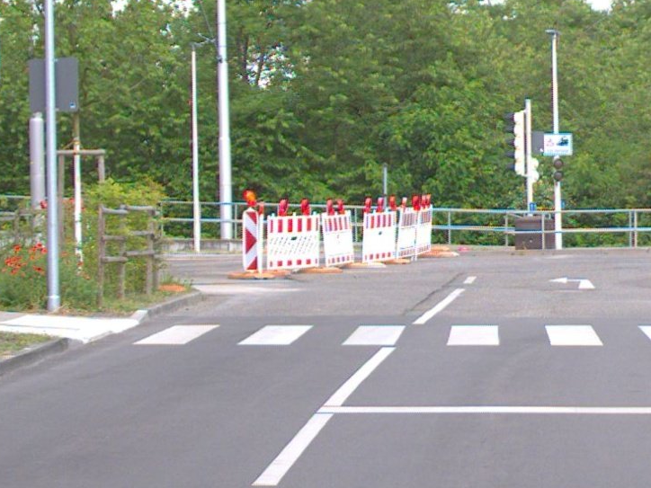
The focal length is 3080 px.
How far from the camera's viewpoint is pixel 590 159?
72.3m

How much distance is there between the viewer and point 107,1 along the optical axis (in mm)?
39220

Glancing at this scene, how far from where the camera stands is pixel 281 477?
16314mm

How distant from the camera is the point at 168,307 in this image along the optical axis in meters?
36.6

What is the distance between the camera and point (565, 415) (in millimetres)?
20856

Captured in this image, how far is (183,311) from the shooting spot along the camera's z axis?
36.7m

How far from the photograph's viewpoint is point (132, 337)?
31426mm
